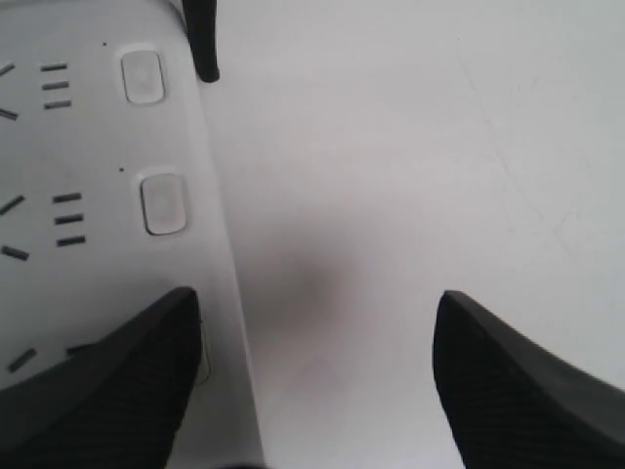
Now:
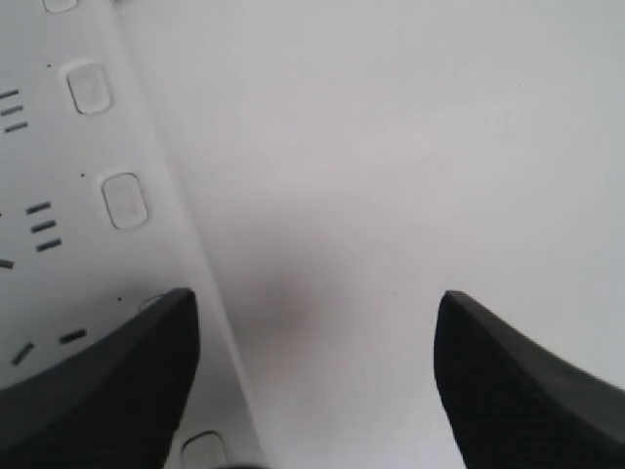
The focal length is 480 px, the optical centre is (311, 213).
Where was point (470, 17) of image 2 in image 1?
[581, 148]
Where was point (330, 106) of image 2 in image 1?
[415, 228]
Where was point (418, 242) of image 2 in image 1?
hidden
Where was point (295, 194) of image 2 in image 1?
[363, 331]
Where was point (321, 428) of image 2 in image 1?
out of view
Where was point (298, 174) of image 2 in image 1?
[370, 306]
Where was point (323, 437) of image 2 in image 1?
out of view
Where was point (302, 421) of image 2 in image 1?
out of view
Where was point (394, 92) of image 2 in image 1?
[488, 223]
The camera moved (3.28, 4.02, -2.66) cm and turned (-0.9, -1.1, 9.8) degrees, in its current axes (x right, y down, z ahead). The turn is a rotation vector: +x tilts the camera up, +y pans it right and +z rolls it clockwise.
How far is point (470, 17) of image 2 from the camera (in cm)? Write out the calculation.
Same point in image 1: (581, 148)
Lens distortion: small
Without the rotation = (581, 148) rotated by (0.9, 1.1, -9.8) degrees = (578, 93)
Disparity in x = 578 - 470 = 108 px
Pixels from centre = 578 - 311 = 267 px
Depth = (focal length * move right - pixels from centre * move ahead) / disparity = (480 * 3.28 - 267 * (-2.66)) / 108 = (1574.4 - (-710.22)) / 108 = 2284.62 / 108 = 21.2 cm
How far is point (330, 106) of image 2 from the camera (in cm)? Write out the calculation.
Same point in image 1: (415, 228)
Lens distortion: small
Without the rotation = (415, 228) rotated by (0.9, 1.1, -9.8) degrees = (425, 202)
Disparity in y = 202 - 106 = 96 px
Pixels from centre = 202 - 213 = -11 px
Depth = (focal length * move down - pixels from centre * move ahead) / disparity = (480 * 4.02 - (-11) * (-2.66)) / 96 = (1929.6 - 29.26) / 96 = 1900.34 / 96 = 19.8 cm
